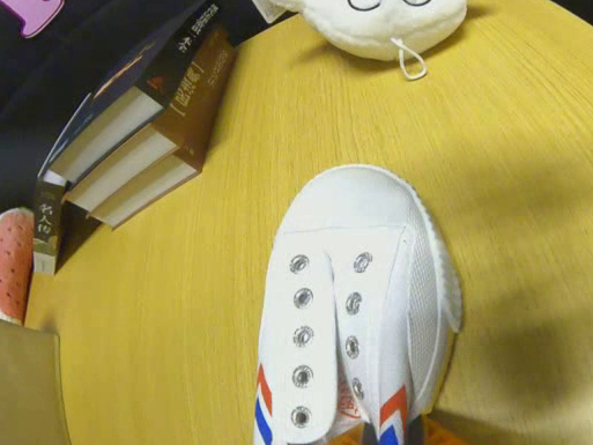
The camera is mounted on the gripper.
**Question:** how far away is the white shoe located at [353, 310] from the camera in this shot
(in centimeters) A rough figure will do.
**Answer:** 15 centimeters

**Question:** What's the camera's distance to the spot at [450, 127] in centimeters? A rough figure will do.
**Answer:** 23 centimeters

**Question:** How far does the camera sit from the spot at [303, 334] in centimeters? A rough figure will do.
**Answer:** 15 centimeters

**Question:** the depth at the spot at [164, 43] in centimeters? A rough figure will do.
**Answer:** 33 centimeters

**Question:** Taking depth into account, what's the distance between the spot at [450, 127] and the spot at [155, 41] in centimeters? A rough figure will do.
**Answer:** 38 centimeters

